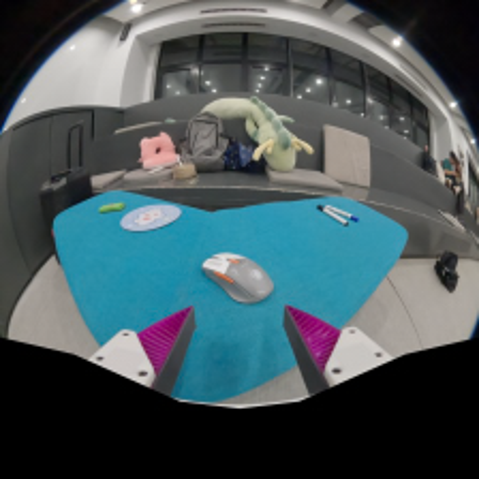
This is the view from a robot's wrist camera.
Is the grey computer mouse at a larger or smaller distance from the camera than the large green plush toy at pixel x=279, y=146? Pick farther or closer.
A: closer
B: farther

A

I'm curious, is the grey computer mouse narrower than 10 centimetres?
A: No
B: Yes

B

To get the pink plush toy at pixel x=157, y=152 to the horizontal middle of the wrist-camera image, which way does it need to be moved sideways?
A: right
B: left

A

In this photo, with respect to the pink plush toy at pixel x=157, y=152, does the large green plush toy at pixel x=279, y=146 appear left or right?
A: left
B: right

B

